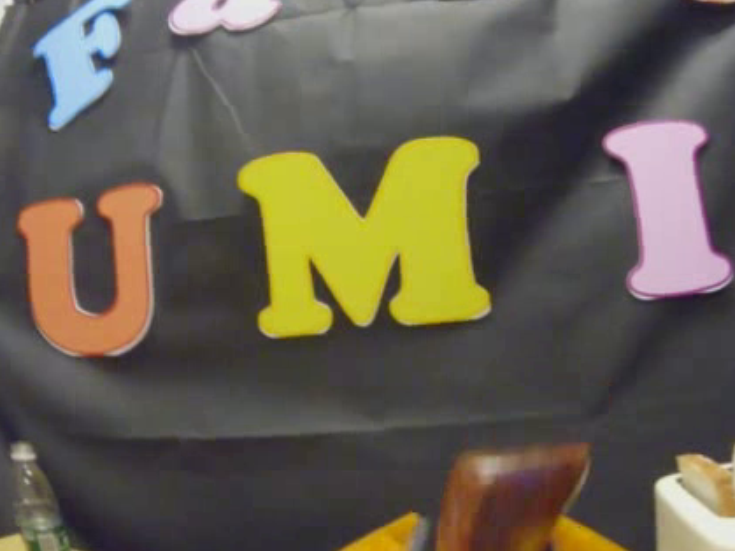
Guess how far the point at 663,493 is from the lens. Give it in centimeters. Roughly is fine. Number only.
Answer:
41
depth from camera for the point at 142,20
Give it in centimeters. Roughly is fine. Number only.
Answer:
99
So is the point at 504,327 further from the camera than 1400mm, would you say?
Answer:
no
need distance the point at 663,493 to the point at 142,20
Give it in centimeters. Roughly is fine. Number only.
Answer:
124
